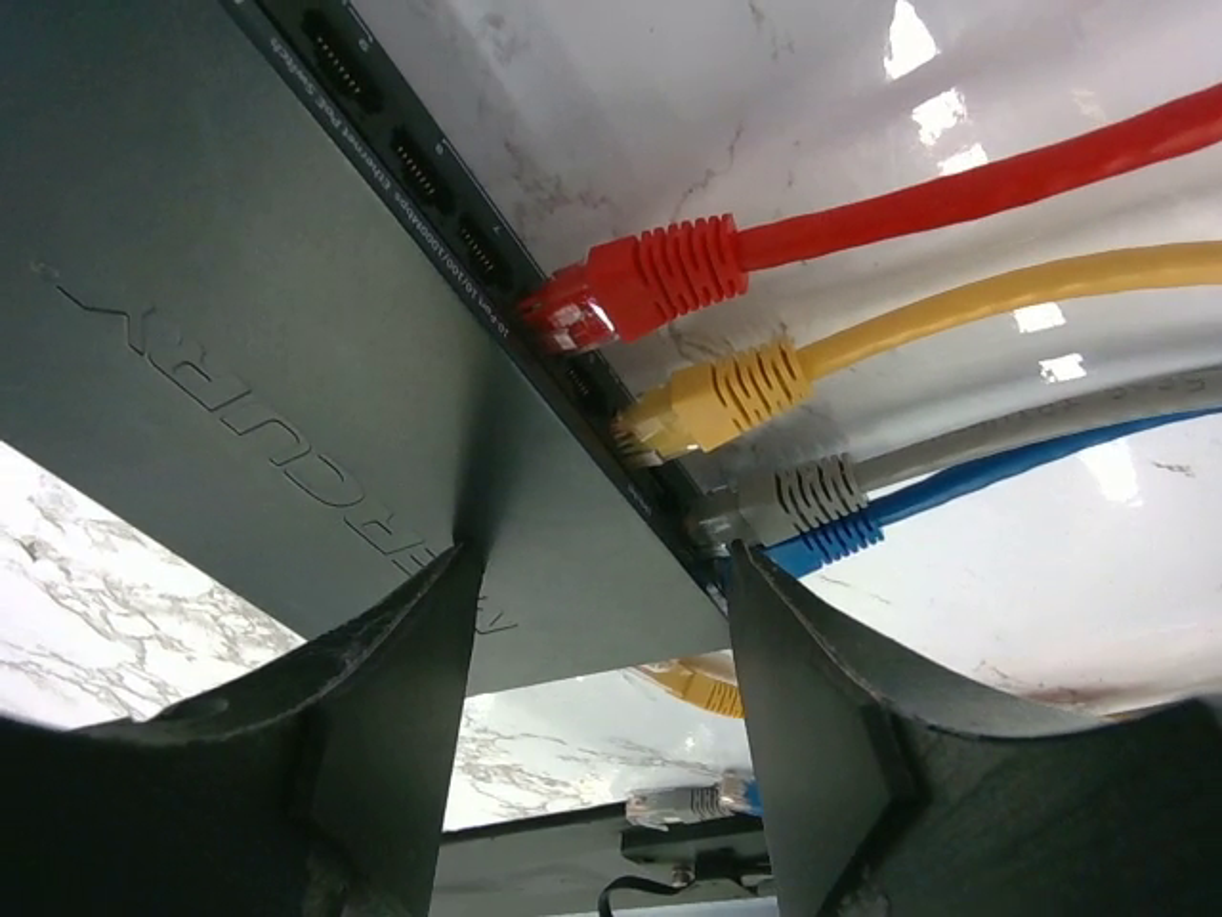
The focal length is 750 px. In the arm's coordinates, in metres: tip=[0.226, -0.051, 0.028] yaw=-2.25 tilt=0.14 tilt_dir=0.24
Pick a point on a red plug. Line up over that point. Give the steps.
Red plug: at (634, 285)
Spot straight below the gripper: (597, 564)
Error right in the picture: about 0.006 m
Error up in the picture: about 0.060 m
Picture right, in the arm's axes = (cos(yaw), sin(yaw)) = (cos(-2.25), sin(-2.25)) = (-0.628, -0.778)
Picture up, in the arm's axes = (-sin(yaw), cos(yaw)) = (0.778, -0.628)
Move = error right * picture right + error up * picture up = 0.006 * (-0.628, -0.778) + 0.060 * (0.778, -0.628) = (0.043, -0.042) m
Goal = tip + move = (0.226, -0.051) + (0.043, -0.042) = (0.269, -0.093) m
Length of the move = sqrt(0.043^2 + (-0.042)^2) = 0.060 m
Lined up before moving (within 0.02 m)? 0.060 >= 0.02, so no
